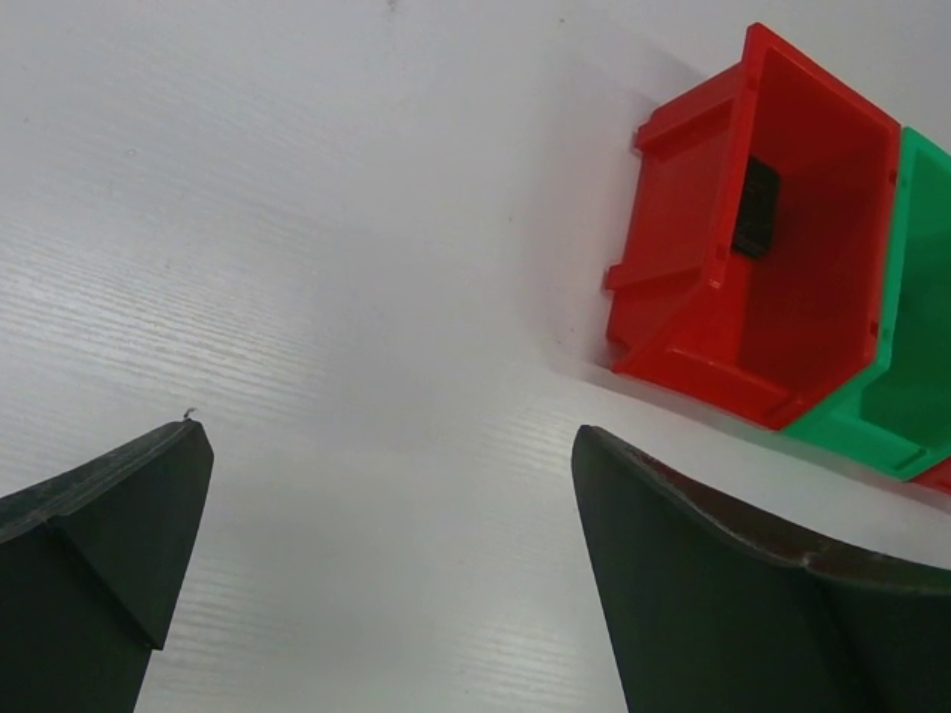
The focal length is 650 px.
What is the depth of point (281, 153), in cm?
29.3
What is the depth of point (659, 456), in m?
0.369
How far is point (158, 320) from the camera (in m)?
0.268
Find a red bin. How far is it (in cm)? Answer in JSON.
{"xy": [743, 282], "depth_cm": 40.1}
